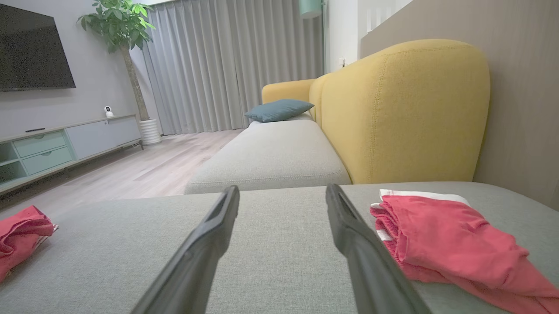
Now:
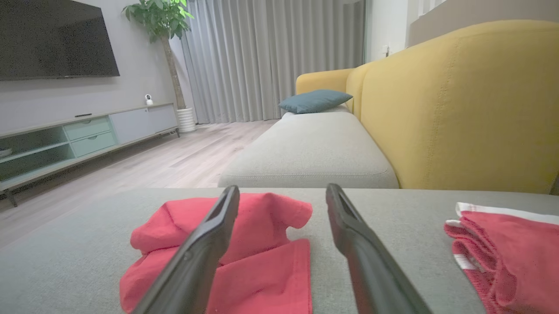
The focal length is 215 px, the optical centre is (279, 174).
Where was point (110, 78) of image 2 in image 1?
[64, 90]
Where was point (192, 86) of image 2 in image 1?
[155, 96]
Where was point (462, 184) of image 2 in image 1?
[399, 178]
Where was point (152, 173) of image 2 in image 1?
[114, 188]
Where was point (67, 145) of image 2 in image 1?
[17, 163]
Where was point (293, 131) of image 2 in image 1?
[258, 139]
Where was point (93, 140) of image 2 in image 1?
[47, 156]
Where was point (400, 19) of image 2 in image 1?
[352, 35]
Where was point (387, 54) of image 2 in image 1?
[343, 65]
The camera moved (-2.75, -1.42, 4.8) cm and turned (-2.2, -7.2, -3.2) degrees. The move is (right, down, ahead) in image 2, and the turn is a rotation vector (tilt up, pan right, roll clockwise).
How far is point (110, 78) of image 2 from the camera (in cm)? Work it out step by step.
In image 1: (64, 90)
Lens distortion: too large to triangulate
Depth ≈ 245.1 cm
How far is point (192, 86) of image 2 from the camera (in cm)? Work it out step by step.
In image 1: (155, 96)
Lens distortion: small
With the camera's turn undone = (155, 96) rotated by (2.2, 7.2, 3.2) degrees = (192, 86)
Disparity in x = 192 − 192 = 0 px, too small to triangulate
Depth ≈ 390.7 cm
